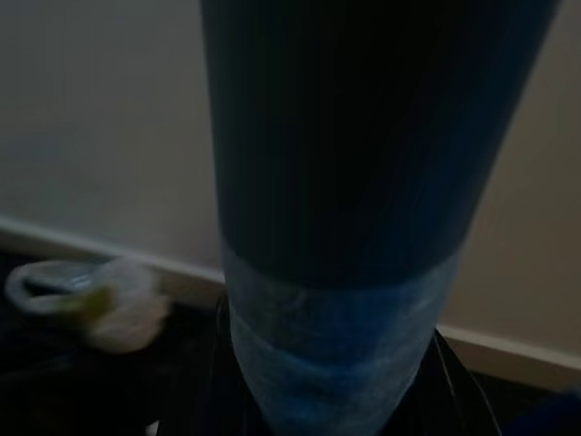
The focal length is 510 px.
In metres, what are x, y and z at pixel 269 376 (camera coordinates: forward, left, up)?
(0.060, 0.003, -0.019)

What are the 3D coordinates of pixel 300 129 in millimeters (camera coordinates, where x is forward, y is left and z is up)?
(50, -1, 9)

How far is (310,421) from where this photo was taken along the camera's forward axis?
0.203 ft

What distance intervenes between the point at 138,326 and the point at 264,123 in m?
0.74

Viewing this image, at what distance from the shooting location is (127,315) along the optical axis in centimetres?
71.7

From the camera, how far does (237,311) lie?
61 mm

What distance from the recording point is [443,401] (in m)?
0.07

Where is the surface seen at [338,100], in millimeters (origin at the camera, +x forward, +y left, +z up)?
(48, -4, 11)

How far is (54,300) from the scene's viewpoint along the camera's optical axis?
0.70m

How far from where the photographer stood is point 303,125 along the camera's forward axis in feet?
0.16

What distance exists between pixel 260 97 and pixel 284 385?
3.3 cm

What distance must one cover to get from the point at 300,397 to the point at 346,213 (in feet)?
0.08

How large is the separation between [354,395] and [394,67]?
0.04m

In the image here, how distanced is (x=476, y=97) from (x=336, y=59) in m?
0.01

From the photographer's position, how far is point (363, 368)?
58 mm

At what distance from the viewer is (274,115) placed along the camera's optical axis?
0.05m

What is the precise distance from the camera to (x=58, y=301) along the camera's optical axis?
700 millimetres
